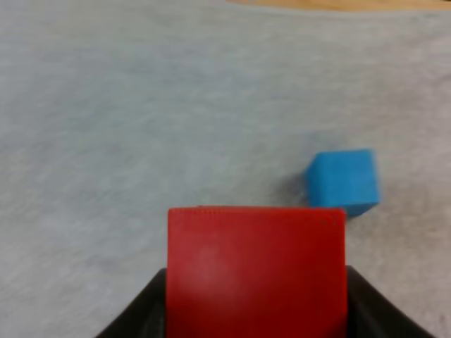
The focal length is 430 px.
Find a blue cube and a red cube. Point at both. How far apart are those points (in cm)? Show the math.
Blue cube: at (343, 182), depth ≈ 29.0 cm
Red cube: at (257, 270), depth ≈ 9.2 cm
Offset across the image ≈ 7.2 cm
Depth offset = 29.0 - 9.2 = 19.8 cm
Total distance = √(offset across the image² + depth offset²) = √(7.2² + 19.8²) = 21.1 cm
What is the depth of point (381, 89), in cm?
35.7
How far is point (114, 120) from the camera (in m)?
0.336
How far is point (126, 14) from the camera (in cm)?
36.5
